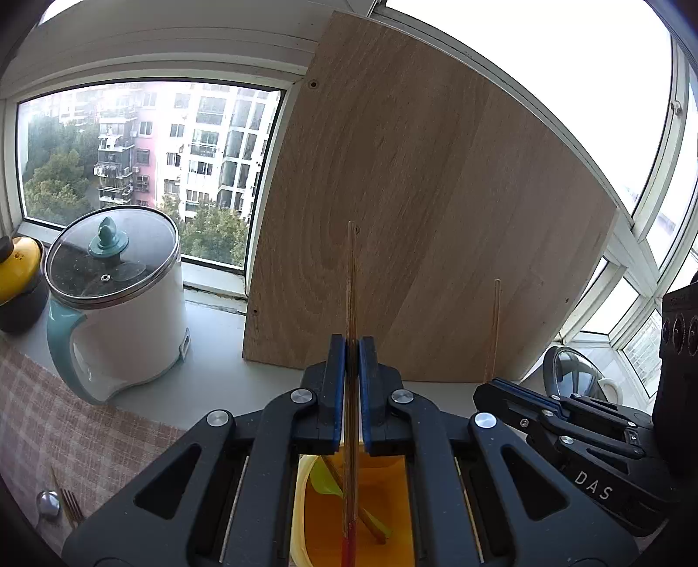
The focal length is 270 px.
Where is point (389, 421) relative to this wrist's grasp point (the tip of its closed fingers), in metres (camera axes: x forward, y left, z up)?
(-0.059, -0.012, -0.009)

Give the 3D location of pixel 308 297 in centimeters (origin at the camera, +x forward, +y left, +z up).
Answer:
(29.1, 4.5, -2.4)

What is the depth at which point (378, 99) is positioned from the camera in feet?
0.66

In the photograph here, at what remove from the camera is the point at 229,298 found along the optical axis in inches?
15.50

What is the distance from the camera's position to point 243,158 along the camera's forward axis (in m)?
0.31

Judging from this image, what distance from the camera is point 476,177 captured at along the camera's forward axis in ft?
0.81

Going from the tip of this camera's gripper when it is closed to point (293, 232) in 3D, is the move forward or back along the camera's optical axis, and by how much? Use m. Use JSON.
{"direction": "forward", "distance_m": 0.123}

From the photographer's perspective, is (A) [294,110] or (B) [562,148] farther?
(B) [562,148]

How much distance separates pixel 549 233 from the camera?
0.29m

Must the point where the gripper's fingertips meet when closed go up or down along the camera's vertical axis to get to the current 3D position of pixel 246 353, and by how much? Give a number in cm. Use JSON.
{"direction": "down", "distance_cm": 6.6}

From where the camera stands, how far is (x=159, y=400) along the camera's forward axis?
22.9 centimetres

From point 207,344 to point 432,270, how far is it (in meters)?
0.30

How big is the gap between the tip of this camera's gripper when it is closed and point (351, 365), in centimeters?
1.7

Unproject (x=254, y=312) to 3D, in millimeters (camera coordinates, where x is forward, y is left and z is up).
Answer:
(292, 109, -42)

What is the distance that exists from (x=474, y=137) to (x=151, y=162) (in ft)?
1.38

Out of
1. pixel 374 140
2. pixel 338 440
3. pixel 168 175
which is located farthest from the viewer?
pixel 168 175

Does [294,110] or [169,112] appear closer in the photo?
[294,110]

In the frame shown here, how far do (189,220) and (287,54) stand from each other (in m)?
0.28

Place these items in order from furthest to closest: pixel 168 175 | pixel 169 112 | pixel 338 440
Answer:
1. pixel 168 175
2. pixel 169 112
3. pixel 338 440

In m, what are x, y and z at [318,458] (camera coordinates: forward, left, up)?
(0.144, 0.020, -0.118)

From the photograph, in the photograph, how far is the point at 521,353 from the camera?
41.3cm

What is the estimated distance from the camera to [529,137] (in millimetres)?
226

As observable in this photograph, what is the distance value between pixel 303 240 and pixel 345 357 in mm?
173

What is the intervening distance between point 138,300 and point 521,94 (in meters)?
0.52

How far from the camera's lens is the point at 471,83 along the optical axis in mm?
195

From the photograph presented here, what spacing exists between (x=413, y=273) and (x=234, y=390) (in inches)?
10.08

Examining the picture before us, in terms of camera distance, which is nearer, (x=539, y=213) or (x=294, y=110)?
(x=294, y=110)
